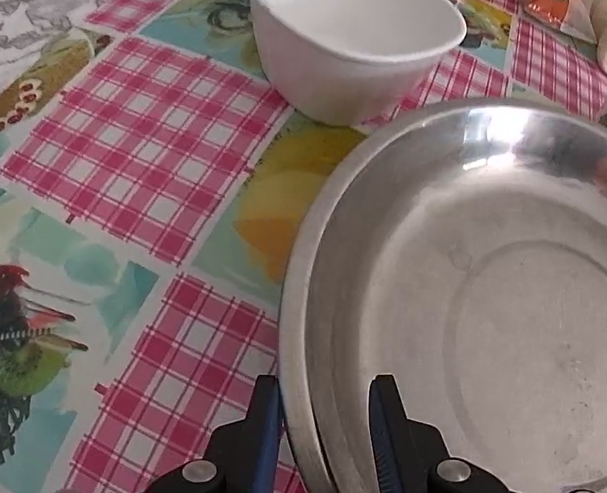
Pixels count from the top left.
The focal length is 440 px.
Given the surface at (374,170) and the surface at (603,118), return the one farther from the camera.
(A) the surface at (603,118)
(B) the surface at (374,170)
A
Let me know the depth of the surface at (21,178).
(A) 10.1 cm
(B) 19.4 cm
B
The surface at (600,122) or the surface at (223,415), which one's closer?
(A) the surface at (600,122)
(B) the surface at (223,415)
B
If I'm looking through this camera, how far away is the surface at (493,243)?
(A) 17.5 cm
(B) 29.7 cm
A
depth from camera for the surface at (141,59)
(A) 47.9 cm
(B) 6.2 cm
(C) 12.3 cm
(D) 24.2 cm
D
